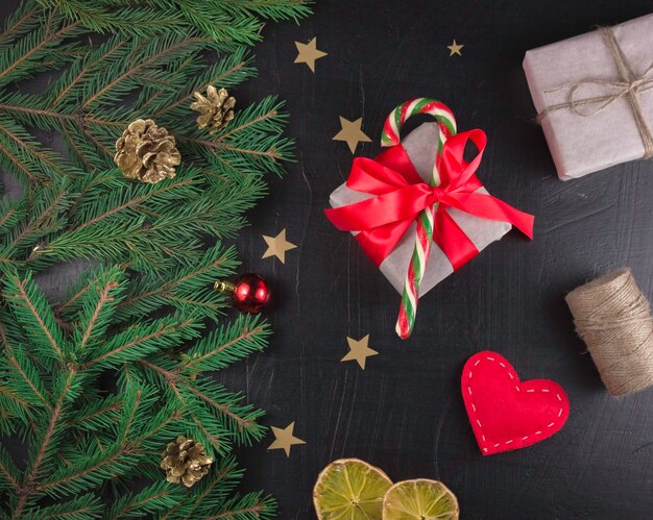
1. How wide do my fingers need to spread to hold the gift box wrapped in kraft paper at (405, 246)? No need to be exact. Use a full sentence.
In reality, the gift box wrapped in kraft paper at (405, 246) is 85 mm wide.
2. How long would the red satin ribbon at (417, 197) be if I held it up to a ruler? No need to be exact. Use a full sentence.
The overall length of the red satin ribbon at (417, 197) works out to 122 mm.
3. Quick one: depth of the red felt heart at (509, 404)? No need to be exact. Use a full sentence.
Measured from the camera, the red felt heart at (509, 404) is 588 mm away.
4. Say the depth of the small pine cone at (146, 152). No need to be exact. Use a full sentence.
From where the picture was taken, the small pine cone at (146, 152) is about 555 mm away.
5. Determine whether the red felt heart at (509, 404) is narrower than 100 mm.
yes
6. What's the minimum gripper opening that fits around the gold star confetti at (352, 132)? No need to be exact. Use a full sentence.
Width-wise, the gold star confetti at (352, 132) comes in at 21 mm.
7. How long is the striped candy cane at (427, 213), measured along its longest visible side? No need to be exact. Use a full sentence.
Tip to tip, the striped candy cane at (427, 213) measures about 142 mm.
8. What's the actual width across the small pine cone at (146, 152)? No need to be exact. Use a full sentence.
The width of the small pine cone at (146, 152) is 39 mm.
